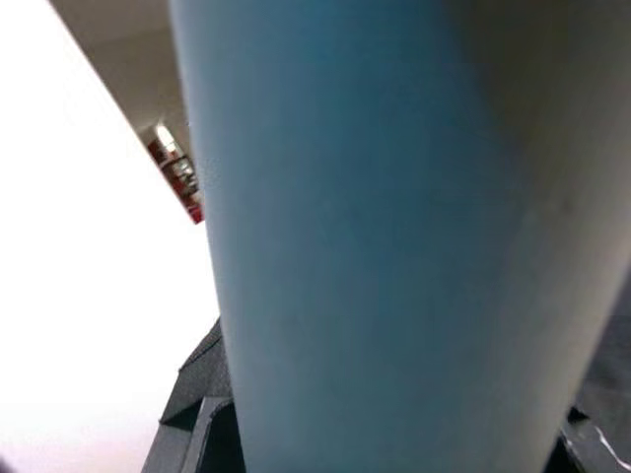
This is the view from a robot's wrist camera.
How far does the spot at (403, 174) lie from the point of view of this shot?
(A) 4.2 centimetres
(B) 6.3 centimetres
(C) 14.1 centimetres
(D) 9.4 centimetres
A
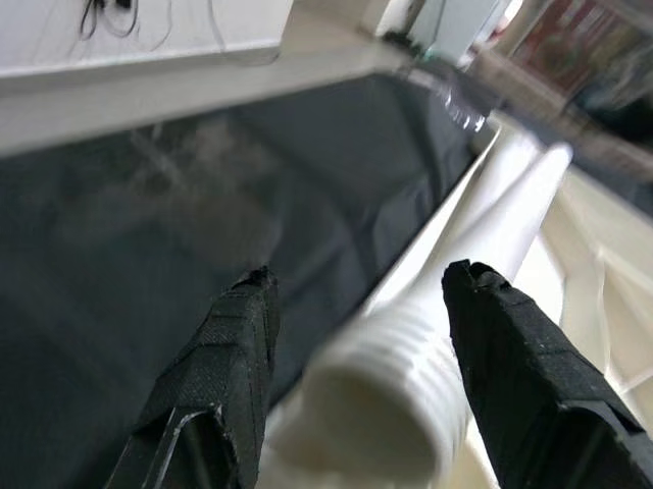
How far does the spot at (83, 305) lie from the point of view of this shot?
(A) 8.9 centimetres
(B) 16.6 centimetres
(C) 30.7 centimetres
B
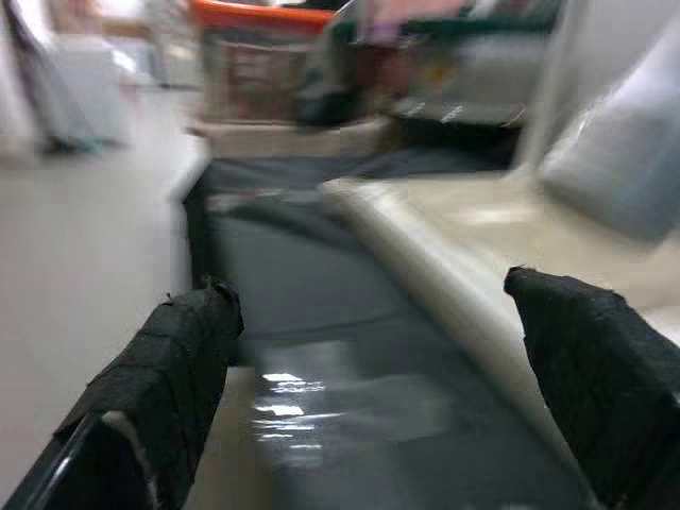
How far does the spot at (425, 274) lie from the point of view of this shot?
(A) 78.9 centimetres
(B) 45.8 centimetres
B
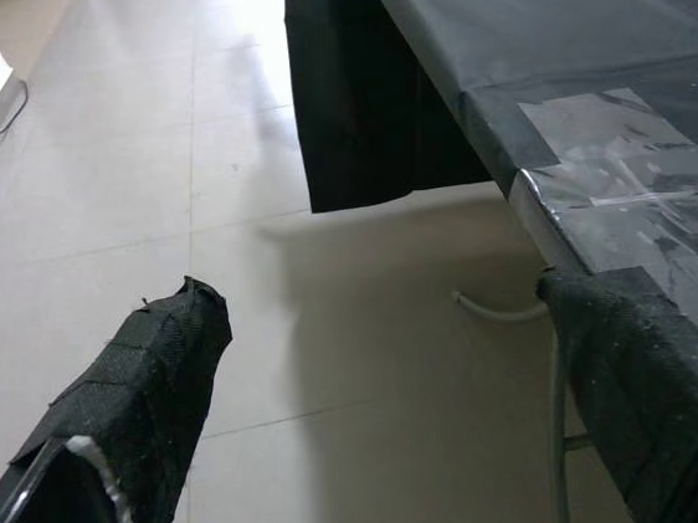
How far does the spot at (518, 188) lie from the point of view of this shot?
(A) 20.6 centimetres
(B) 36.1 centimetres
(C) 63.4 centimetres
A
